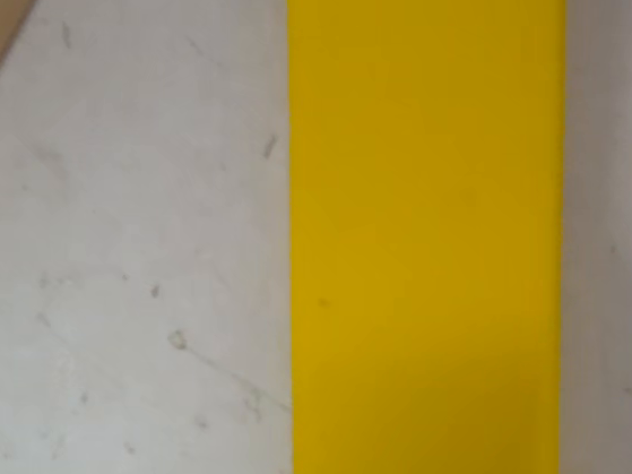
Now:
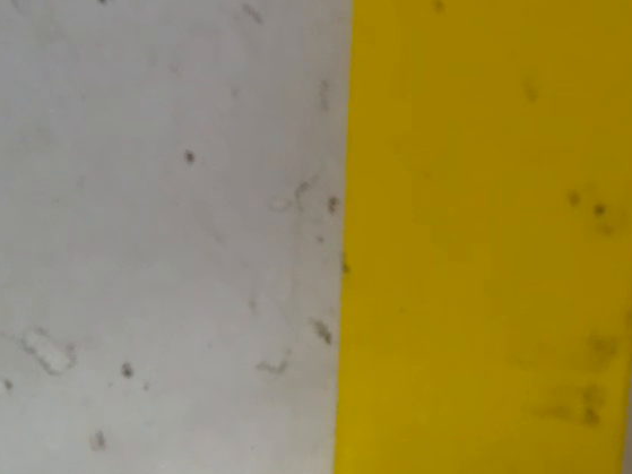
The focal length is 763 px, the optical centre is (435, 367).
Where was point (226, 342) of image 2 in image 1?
out of view
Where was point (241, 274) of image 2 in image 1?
out of view
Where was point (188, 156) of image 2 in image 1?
out of view
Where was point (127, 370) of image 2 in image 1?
out of view
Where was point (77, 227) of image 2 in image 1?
out of view
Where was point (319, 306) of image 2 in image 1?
out of view
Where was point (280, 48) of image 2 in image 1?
out of view
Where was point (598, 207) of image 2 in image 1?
out of view
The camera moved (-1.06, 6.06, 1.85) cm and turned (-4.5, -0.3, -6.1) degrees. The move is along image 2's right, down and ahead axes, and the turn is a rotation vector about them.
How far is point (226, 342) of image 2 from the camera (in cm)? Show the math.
Match in image 1: out of view, so can't triangulate
Depth by eye ≈ 9.7 cm
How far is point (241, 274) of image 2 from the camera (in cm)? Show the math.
Match in image 1: out of view, so can't triangulate
Depth by eye ≈ 9.6 cm
